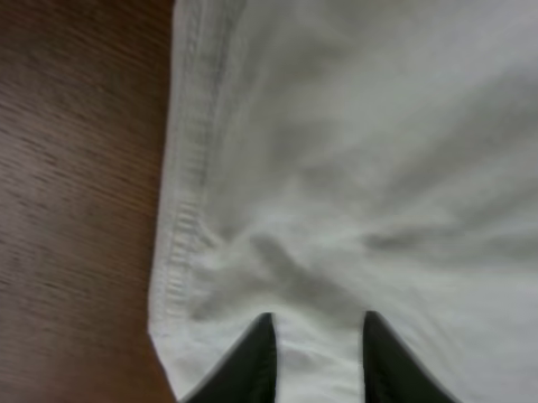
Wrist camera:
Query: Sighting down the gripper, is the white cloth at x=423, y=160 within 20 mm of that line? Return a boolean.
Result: false
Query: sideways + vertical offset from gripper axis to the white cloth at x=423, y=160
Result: 31 mm right, 35 mm up
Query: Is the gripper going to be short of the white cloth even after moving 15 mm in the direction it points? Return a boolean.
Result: true
